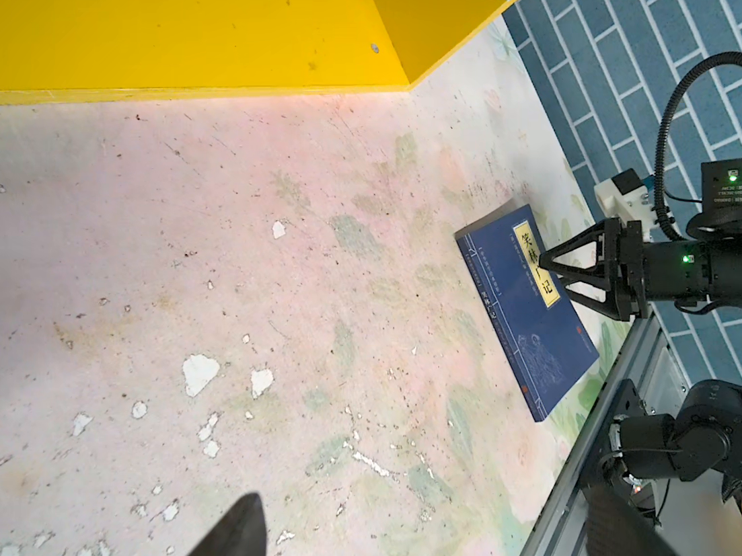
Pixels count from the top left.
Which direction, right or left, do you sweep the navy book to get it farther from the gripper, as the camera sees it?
right
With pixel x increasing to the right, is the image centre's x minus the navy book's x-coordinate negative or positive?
negative
